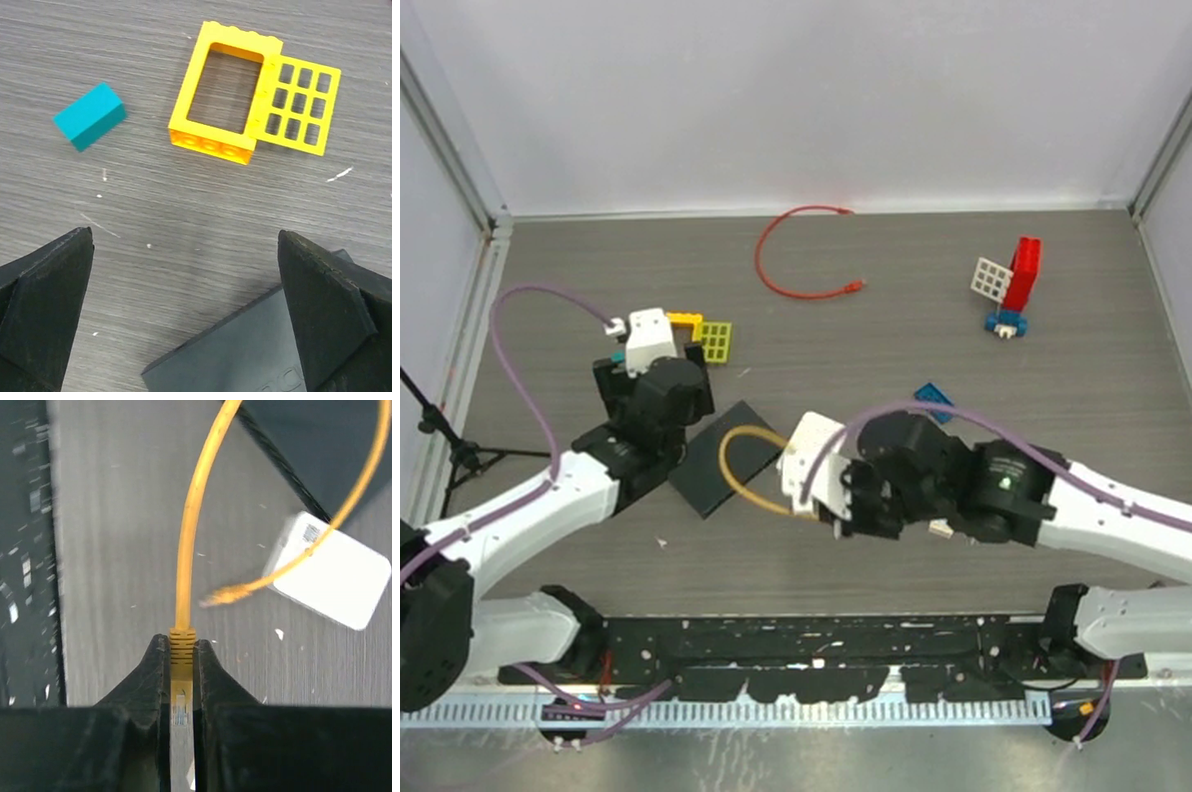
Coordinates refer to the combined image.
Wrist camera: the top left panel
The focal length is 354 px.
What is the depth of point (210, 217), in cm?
27.1
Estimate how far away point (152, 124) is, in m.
0.29
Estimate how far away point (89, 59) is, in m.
0.31
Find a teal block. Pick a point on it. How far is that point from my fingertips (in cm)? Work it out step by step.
Where the fingertips would meet: at (184, 240), depth ≈ 14.9 cm
Teal block: at (89, 116), depth ≈ 26.7 cm
Ahead = object depth − fingertip depth = 26.7 − 14.9 = 11.8 cm
Right of the fingertips ≈ -7.4 cm
Down from the fingertips ≈ -8.0 cm
Distance = √(ahead² + right² + down²) = √(11.8² + (-7.4)² + (-8.0)²) = 16.1 cm
